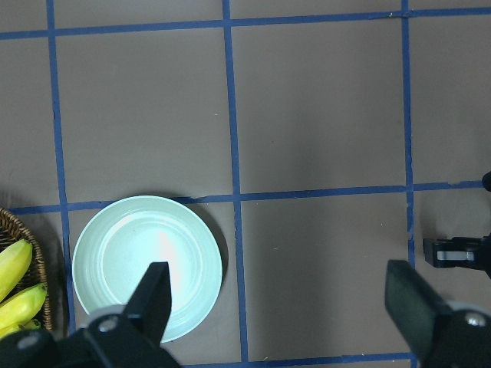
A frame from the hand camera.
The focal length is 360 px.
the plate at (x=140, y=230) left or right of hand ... left
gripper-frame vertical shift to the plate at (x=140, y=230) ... down by 9.4 centimeters
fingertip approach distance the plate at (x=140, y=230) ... 31.5 centimeters
